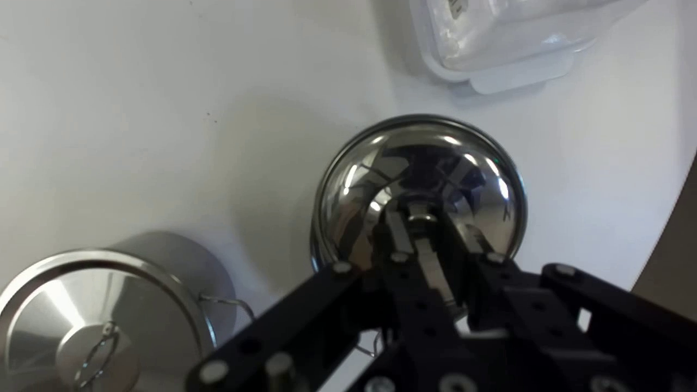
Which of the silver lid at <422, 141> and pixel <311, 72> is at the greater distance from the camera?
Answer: pixel <311, 72>
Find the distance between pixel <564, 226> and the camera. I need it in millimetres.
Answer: 244 millimetres
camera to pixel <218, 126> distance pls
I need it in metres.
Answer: 0.231 metres
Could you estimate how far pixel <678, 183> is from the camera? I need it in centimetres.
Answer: 24.2 centimetres
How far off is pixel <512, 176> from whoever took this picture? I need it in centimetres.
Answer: 18.5 centimetres
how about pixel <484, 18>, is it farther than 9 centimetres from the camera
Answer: yes
